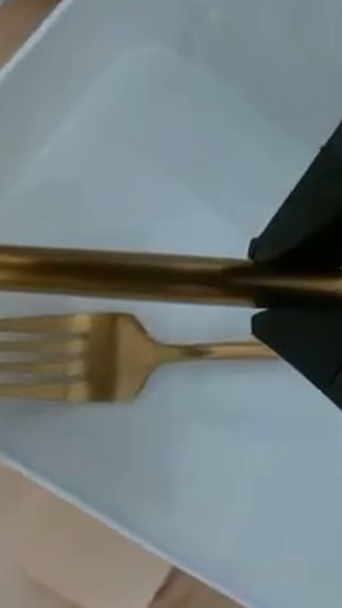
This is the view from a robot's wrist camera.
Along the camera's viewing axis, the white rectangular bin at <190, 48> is 0.186 m out.
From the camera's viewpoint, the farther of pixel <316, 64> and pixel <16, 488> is pixel <316, 64>.
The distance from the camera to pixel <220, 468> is 0.163 m.
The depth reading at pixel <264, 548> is 0.163 m.
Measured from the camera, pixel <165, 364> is 0.161 m away.
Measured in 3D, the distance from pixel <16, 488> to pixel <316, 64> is 0.166 m.
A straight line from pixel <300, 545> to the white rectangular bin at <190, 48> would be 0.157 m long.
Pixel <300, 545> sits 0.166 m from the camera.
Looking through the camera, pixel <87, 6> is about 0.177 m away.
